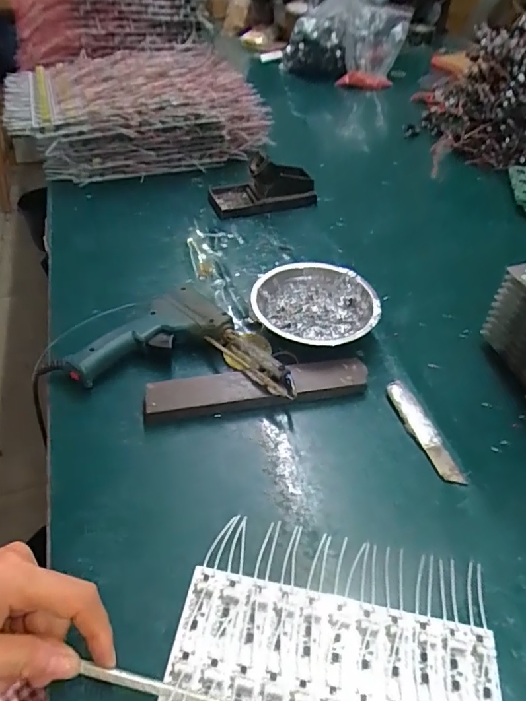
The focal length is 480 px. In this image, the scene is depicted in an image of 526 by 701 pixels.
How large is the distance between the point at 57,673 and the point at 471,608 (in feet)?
0.84

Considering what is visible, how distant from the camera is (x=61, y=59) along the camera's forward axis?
0.94m

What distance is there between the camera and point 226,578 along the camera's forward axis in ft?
1.06

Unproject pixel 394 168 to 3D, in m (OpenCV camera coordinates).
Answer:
(0.215, -0.299, 0.792)

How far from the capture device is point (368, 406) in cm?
44.0

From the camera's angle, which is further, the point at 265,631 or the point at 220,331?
the point at 220,331

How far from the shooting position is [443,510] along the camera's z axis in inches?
14.46

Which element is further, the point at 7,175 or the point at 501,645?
the point at 7,175

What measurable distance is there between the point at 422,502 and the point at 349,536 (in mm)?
67

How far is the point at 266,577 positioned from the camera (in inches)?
12.85

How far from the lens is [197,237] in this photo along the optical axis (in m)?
0.62

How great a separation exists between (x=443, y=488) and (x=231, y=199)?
19.01 inches

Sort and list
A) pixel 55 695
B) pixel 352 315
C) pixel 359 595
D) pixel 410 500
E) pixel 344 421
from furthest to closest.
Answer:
pixel 352 315
pixel 344 421
pixel 410 500
pixel 359 595
pixel 55 695

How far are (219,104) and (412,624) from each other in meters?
0.69

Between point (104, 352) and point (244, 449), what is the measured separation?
0.17 meters

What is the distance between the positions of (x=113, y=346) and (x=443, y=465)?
1.033 ft

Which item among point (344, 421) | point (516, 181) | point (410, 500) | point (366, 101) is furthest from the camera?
point (366, 101)

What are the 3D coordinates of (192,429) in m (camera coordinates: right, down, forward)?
(-0.062, 0.070, 0.427)

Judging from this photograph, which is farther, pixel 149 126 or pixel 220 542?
pixel 149 126

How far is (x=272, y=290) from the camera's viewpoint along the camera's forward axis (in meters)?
0.51

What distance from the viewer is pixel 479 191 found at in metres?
0.74

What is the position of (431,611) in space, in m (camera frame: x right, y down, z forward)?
(0.110, 0.170, 0.315)

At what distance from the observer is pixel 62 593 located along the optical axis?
26.8 cm
